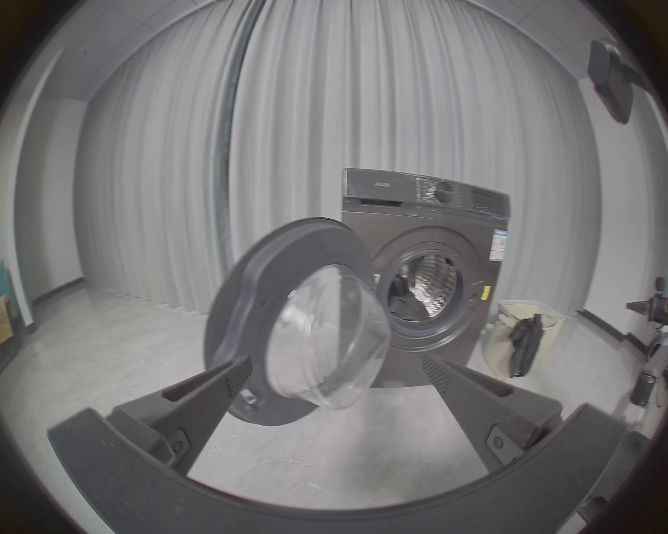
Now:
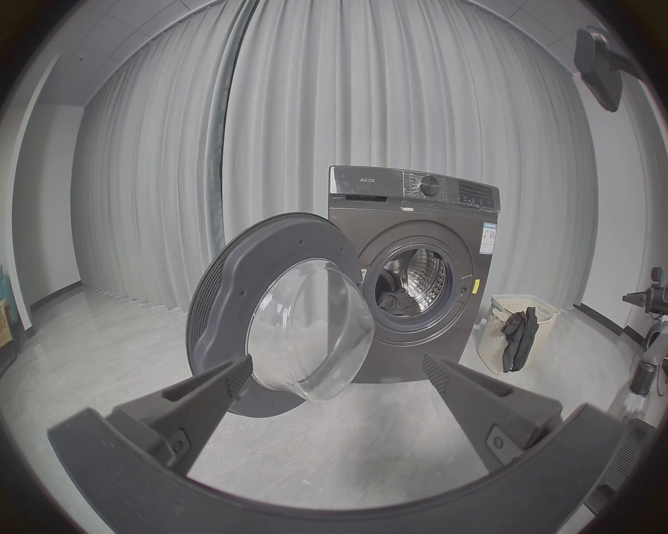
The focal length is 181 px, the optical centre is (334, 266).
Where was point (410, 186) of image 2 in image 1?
[424, 191]
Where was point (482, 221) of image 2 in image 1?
[493, 228]
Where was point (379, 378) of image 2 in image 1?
[383, 381]
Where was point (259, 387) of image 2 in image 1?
[275, 396]
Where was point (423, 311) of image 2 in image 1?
[432, 316]
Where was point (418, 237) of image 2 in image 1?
[431, 243]
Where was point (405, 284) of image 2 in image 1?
[413, 288]
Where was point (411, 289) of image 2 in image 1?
[419, 293]
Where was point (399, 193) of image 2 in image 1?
[413, 198]
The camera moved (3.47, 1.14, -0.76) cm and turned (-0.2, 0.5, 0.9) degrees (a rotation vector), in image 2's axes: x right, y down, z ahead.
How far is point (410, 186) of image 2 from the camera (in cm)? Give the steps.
Match in image 1: (424, 191)
Lens distortion: too large to triangulate
Estimated depth ≈ 48.4 cm
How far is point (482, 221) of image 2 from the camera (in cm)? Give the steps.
Match in image 1: (493, 228)
Lens distortion: too large to triangulate
Estimated depth ≈ 49.9 cm
